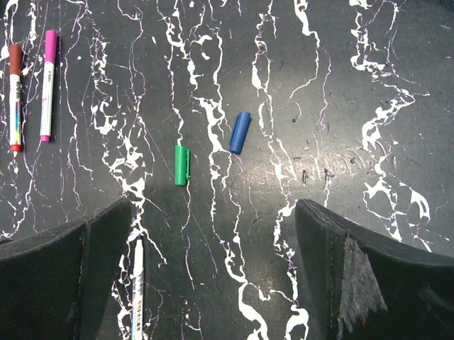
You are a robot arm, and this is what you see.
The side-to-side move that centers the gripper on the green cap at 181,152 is 4 centimeters left.
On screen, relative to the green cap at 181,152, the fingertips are lower.
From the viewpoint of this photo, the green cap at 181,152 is 29 centimeters away.
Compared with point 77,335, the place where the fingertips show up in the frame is higher.
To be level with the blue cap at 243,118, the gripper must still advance 14 centimeters.
